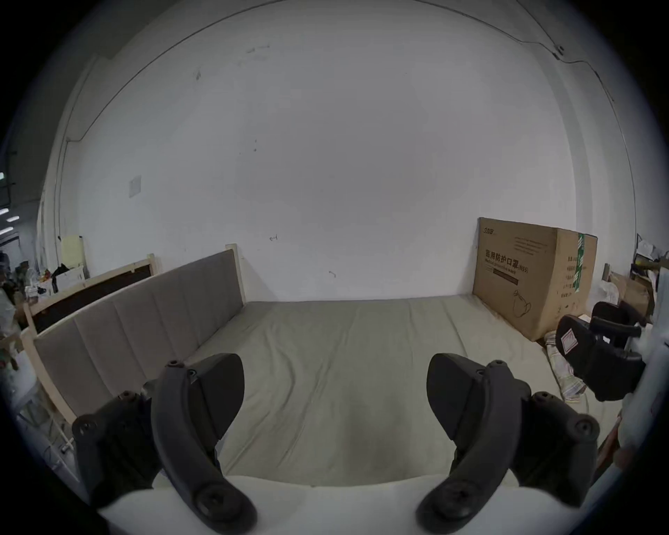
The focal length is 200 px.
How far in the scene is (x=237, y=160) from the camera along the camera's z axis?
3.247ft

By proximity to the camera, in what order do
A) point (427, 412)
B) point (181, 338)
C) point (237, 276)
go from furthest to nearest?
point (237, 276)
point (181, 338)
point (427, 412)

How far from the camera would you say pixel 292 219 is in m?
1.07

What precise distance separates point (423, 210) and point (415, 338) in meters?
0.69

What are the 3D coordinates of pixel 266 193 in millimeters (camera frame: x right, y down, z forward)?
(-388, -427, 1040)

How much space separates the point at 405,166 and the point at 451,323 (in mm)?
851

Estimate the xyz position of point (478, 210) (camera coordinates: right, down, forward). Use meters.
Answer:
(0.887, -0.360, 0.981)

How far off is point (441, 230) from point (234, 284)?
1248 millimetres

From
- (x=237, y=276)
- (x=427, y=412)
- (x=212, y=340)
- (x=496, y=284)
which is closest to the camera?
(x=427, y=412)

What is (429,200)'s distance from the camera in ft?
3.27

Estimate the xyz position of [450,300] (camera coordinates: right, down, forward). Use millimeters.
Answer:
(692, 189, 1046)

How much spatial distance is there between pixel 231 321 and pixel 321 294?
538 mm

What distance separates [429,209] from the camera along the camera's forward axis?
39.81 inches

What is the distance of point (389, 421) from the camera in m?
0.39

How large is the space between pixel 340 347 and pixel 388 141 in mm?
1061

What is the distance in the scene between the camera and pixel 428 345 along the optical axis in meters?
0.68

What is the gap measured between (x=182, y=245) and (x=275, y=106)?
1.12 metres

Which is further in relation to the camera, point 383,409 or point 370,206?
point 370,206

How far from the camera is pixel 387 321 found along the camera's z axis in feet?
2.91

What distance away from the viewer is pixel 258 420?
1.300 feet

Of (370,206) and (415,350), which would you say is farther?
(370,206)

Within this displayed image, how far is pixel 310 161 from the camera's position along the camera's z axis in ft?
3.23

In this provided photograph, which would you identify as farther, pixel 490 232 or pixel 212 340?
pixel 490 232
